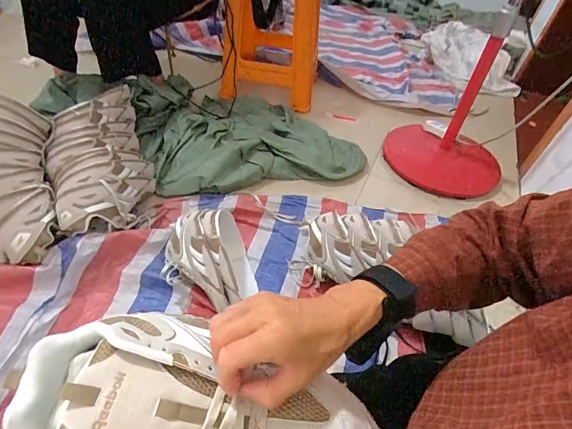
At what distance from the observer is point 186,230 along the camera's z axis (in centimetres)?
70.4

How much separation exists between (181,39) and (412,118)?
3.653 feet

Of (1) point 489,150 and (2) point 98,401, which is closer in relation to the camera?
(2) point 98,401

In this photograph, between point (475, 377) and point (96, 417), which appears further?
point (475, 377)

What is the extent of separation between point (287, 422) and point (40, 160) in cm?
86.1

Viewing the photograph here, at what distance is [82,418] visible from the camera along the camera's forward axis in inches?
9.03

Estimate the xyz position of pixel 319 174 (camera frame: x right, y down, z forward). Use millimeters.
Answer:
(103, -123, 1039)

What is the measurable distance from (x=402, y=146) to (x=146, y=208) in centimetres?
82.5

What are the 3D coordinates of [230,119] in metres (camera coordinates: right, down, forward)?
(-0.190, -0.326, 1.161)

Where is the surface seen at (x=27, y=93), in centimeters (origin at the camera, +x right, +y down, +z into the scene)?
(-94.9, -44.4, 124.3)

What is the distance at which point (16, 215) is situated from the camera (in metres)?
0.685

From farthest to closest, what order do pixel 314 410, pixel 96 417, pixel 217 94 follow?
pixel 217 94 → pixel 314 410 → pixel 96 417

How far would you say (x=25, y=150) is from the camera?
2.599 ft

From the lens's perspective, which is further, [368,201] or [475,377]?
[368,201]

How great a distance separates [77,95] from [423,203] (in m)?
1.198

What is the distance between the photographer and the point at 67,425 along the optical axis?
8.95 inches

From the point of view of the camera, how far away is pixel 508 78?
1520 mm

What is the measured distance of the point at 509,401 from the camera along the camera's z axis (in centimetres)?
23.8

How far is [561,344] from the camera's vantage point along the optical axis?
21.6 cm

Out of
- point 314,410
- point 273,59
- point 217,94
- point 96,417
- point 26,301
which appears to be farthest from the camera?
point 273,59

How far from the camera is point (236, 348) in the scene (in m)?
0.238

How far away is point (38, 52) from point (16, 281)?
0.752 m

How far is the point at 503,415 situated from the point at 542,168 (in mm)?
1016
